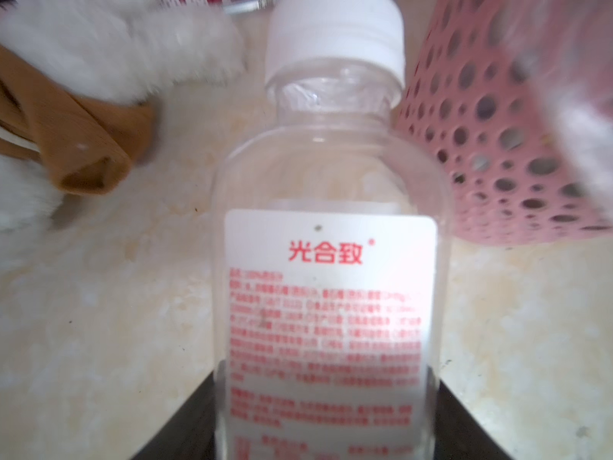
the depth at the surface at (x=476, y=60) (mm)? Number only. 125
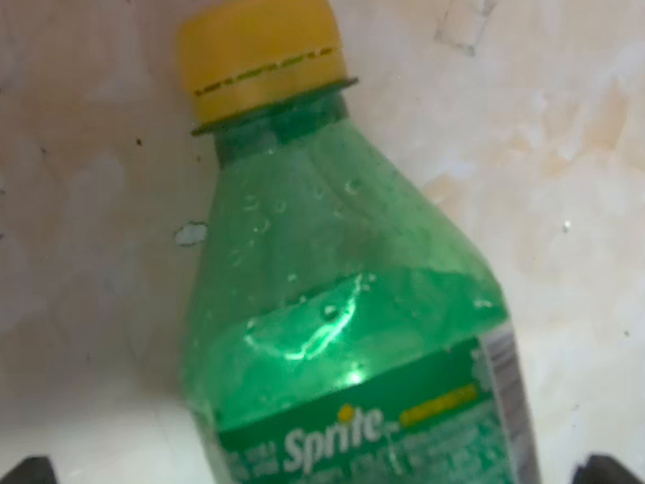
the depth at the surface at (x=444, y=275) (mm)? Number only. 92
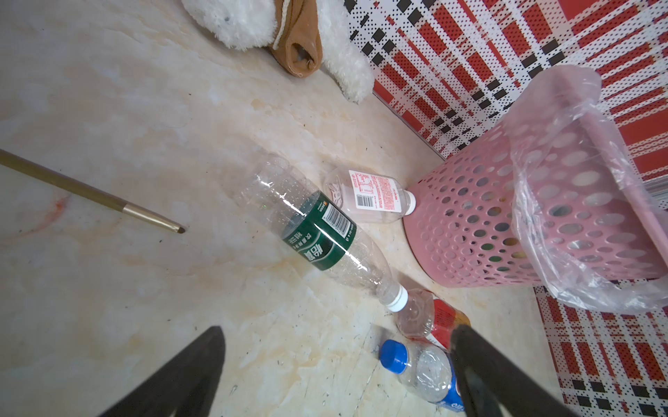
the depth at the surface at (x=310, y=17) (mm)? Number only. 297
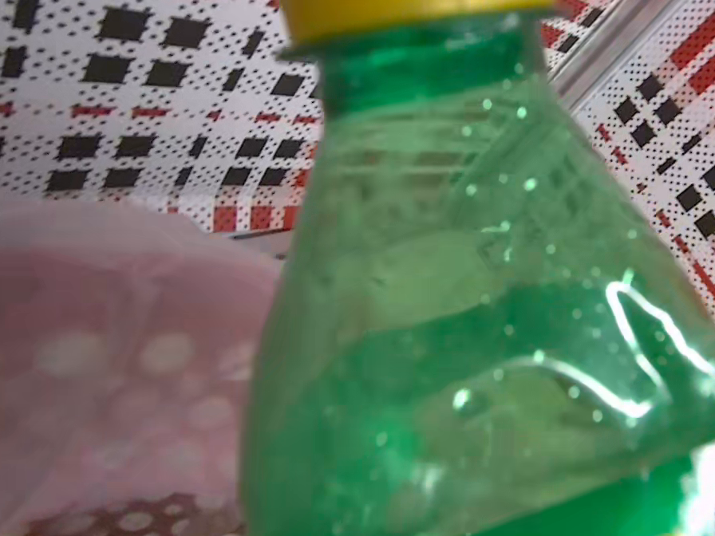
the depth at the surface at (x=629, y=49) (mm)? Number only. 476
